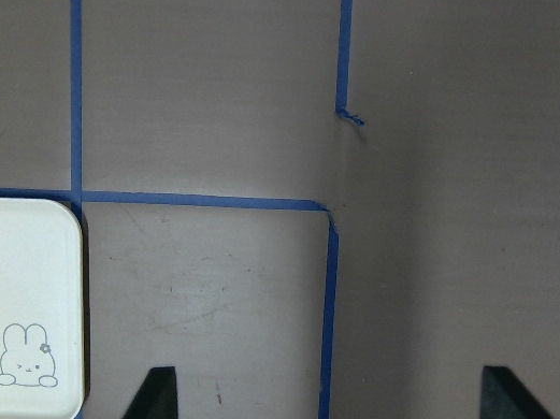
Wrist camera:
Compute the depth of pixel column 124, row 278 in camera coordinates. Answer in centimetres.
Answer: Around 48 cm.
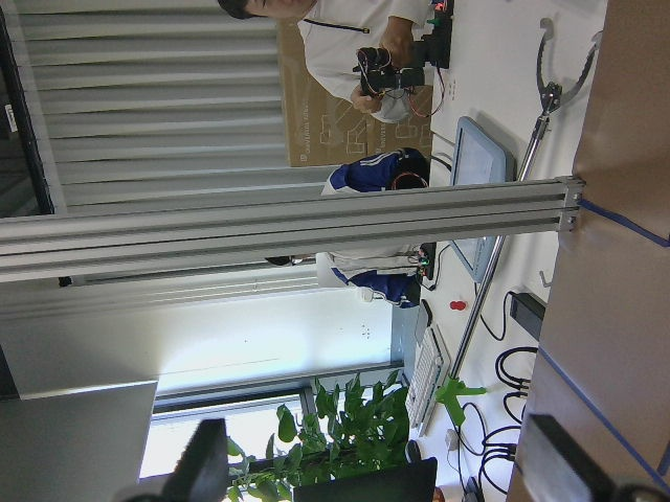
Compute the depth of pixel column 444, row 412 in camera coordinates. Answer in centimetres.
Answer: Around 135 cm.
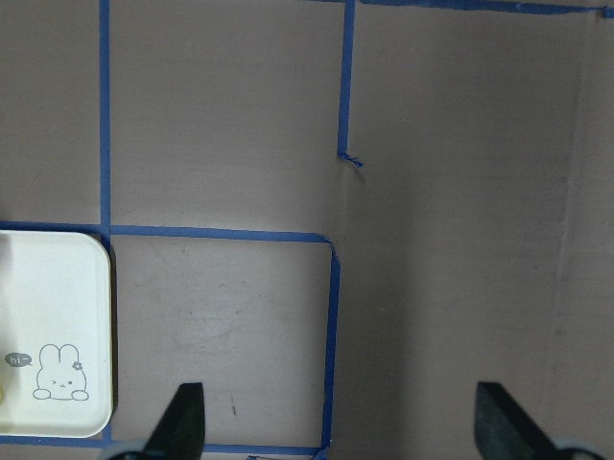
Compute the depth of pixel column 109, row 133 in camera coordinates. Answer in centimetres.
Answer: Around 45 cm.
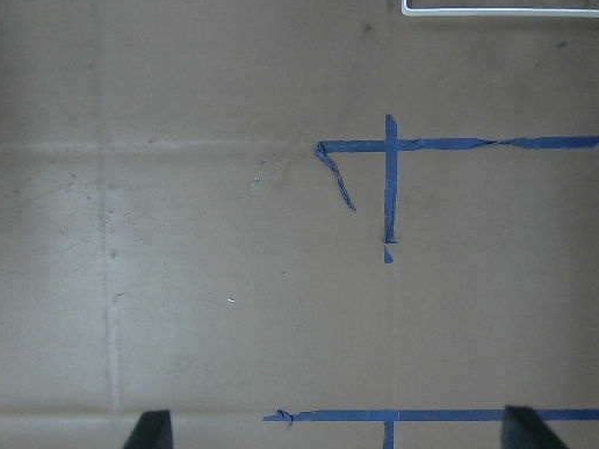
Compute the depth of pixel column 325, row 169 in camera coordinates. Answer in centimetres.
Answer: Around 47 cm.
